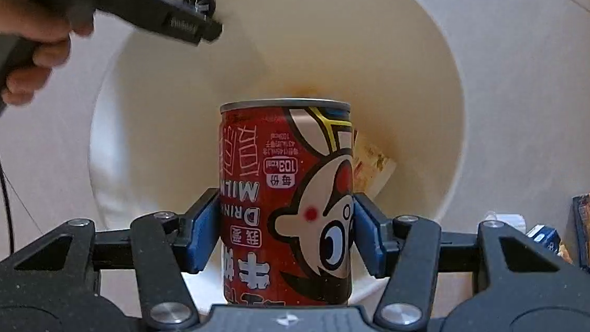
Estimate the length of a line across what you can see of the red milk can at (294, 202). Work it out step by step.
True size ~ 4.0 cm
Endpoints: (220, 202), (352, 202)
Size in pixels = 352 - 220 = 132 px
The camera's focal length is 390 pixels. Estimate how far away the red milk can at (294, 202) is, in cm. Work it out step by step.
Distance from the camera = focal length * true size / size in pixels = 390 * 4.0 / 132 = 11.8 cm
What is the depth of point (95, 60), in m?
0.60
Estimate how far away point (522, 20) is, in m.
0.48
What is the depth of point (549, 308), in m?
0.05
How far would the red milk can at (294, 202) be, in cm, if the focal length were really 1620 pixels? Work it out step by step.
Distance from the camera = focal length * true size / size in pixels = 1620 * 4.0 / 132 = 49.1 cm
